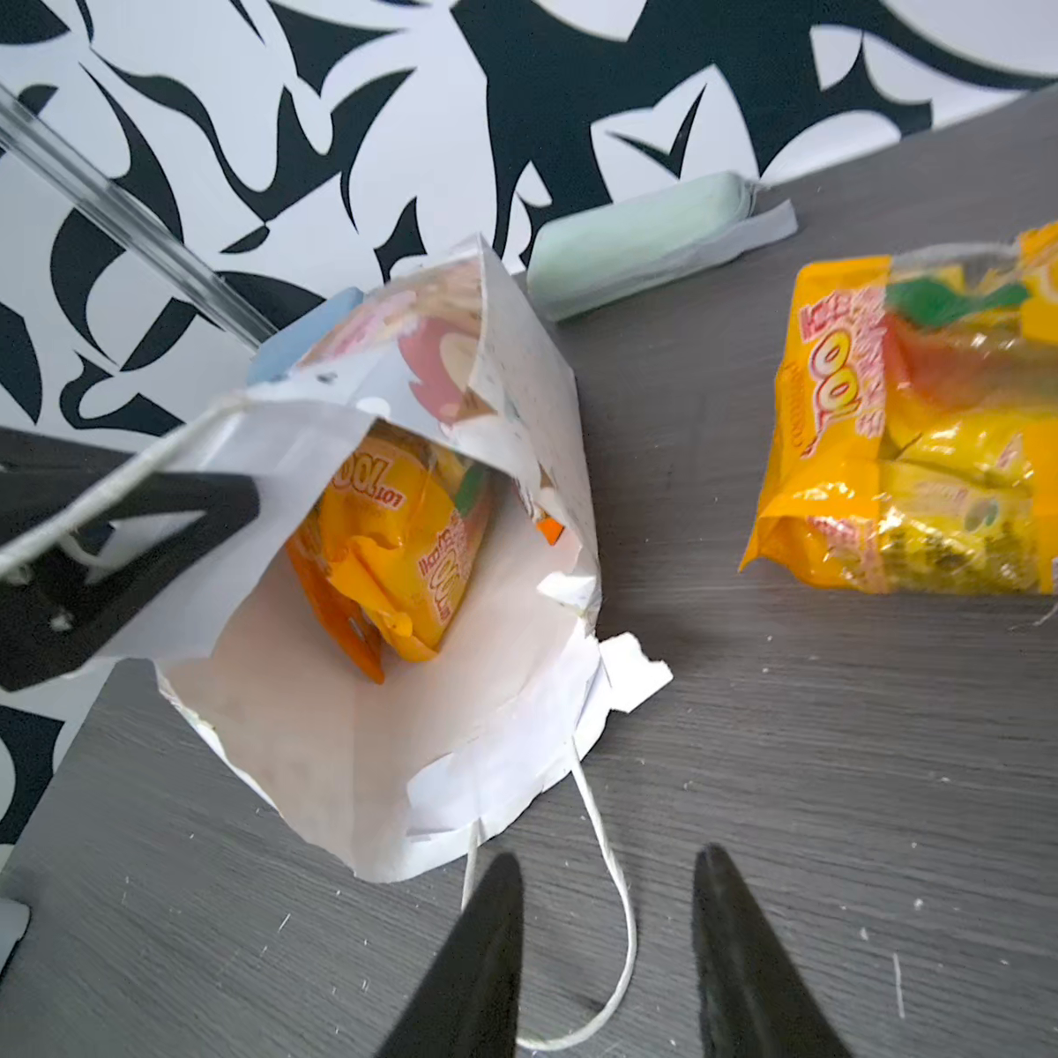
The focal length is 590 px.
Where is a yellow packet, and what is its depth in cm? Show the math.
Pixel: (1024, 368)
Edges: (952, 247), (1042, 591)
Apparent span = sqrt((1042 - 952)^2 + (591 - 247)^2) = 356 px
Physical span ≈ 13.9 cm
Distance = focal length * physical span / apparent span = 590 * 13.9 / 356 = 23.0 cm
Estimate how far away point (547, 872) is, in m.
0.278
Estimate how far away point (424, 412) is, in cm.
20.7
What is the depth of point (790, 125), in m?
0.430
